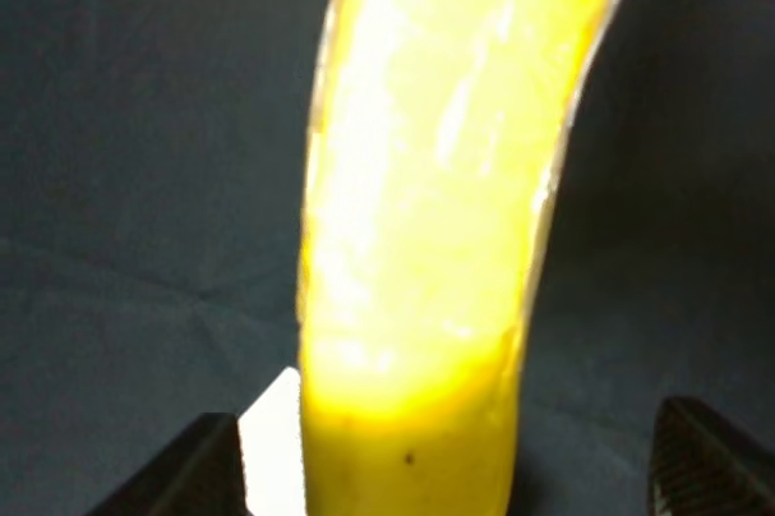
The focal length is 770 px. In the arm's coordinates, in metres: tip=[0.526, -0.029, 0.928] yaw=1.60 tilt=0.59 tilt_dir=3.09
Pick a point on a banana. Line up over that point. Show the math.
Banana: pixel (421, 284)
Spot straight below the gripper: (437, 462)
Gap right in the image ≈ -0.004 m
Gap up in the image ≈ 0.023 m
Image right, in the arm's axes = (cos(yaw), sin(yaw)) = (cos(1.60), sin(1.60)) = (-0.029, 1.000)
Image up, in the arm's axes = (-sin(yaw), cos(yaw)) = (-1.000, -0.029)
Move = gap right × image right + gap up × image up = -0.004 × (-0.029, 1.000) + 0.023 × (-1.000, -0.029) = (-0.023, -0.005) m
Goal = tip + move = (0.526, -0.029) + (-0.023, -0.005) = (0.503, -0.034) m
Distance to move = √((-0.023)² + (-0.005)²) = 0.024 m
Lined up before the move (within 0.02 m)? 0.024 ≥ 0.02, so no
